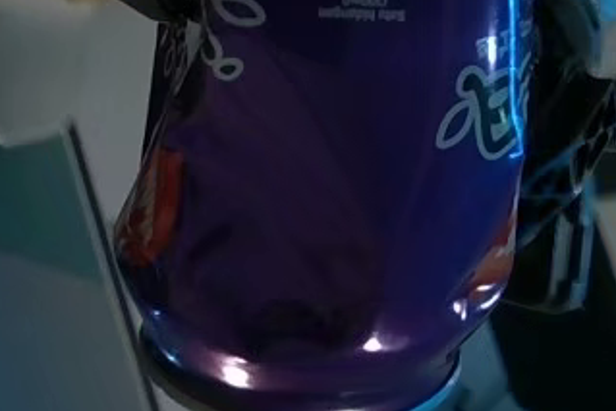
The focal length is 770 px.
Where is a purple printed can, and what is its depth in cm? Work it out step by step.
Pixel: (313, 232)
Endpoints: (199, 15), (530, 38)
Size in pixels = √((530 − 199)² + (38 − 15)²) = 332 px
Physical size ≈ 3.7 cm
Depth = focal length × physical size / size in pixels = 770 × 3.7 / 332 = 8.6 cm
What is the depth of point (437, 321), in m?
0.087
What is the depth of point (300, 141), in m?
0.078
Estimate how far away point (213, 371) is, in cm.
8.8
